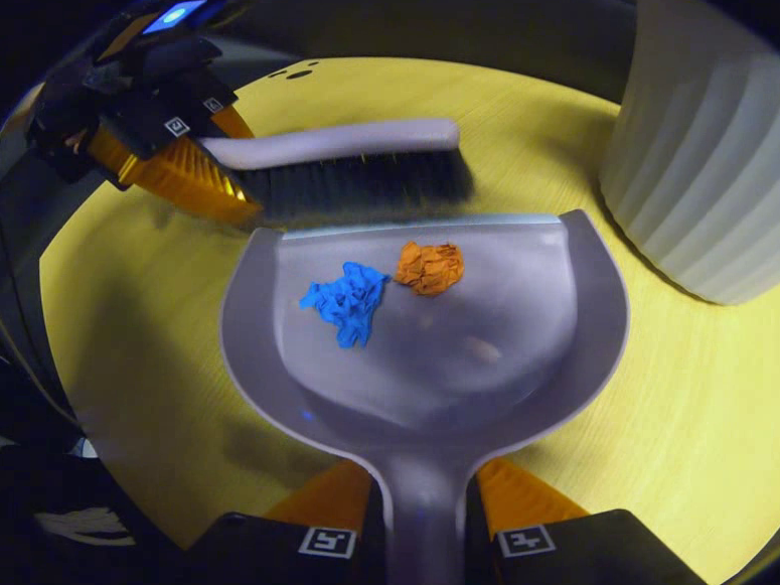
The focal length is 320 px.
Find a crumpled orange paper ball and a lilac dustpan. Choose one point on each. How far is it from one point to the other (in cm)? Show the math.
Crumpled orange paper ball: at (429, 267), depth ≈ 17.0 cm
Lilac dustpan: at (438, 382), depth ≈ 15.2 cm
Difference across the image ≈ 6.5 cm
Depth difference = 17.0 − 15.2 = 1.8 cm
Straight-line distance = √(difference across the image² + depth difference²) = √(6.5² + 1.8²) = 6.7 cm
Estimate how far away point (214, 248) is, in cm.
21.1
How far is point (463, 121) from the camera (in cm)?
26.9
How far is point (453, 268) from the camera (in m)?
0.172
